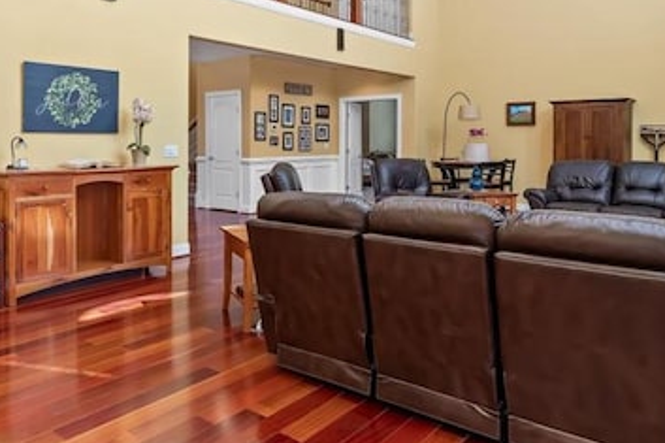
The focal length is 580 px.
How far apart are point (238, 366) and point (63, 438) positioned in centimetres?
98

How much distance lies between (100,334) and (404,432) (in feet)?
6.77

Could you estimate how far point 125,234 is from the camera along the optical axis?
4.88 meters

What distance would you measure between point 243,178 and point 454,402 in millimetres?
7361

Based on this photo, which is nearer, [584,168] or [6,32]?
[6,32]

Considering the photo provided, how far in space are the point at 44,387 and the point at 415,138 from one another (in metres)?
7.49

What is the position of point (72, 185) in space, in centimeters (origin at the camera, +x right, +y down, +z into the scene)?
(-206, -29, 444)

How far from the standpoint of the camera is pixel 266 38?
659cm

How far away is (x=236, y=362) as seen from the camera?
10.6 ft

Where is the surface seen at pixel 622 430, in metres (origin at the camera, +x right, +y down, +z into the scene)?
(0.97, 0.69, 2.13)

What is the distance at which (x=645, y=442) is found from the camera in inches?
82.4

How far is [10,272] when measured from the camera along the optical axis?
4109mm

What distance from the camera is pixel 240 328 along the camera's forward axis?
3783 mm

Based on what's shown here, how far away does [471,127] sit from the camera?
9.30m

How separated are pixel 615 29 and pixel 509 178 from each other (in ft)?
8.33

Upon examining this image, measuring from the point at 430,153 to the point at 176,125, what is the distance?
5.14 m

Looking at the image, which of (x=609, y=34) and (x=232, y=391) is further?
(x=609, y=34)

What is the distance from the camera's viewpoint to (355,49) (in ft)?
26.4

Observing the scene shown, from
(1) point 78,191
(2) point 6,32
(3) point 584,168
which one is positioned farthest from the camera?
(3) point 584,168

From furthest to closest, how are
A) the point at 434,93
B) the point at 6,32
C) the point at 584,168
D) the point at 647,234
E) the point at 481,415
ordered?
the point at 434,93 > the point at 584,168 > the point at 6,32 > the point at 481,415 > the point at 647,234

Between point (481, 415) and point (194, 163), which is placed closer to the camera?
point (481, 415)

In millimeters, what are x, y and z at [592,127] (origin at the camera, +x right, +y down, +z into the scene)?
(3473, -1299, 7971)

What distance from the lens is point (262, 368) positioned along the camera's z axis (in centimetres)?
317
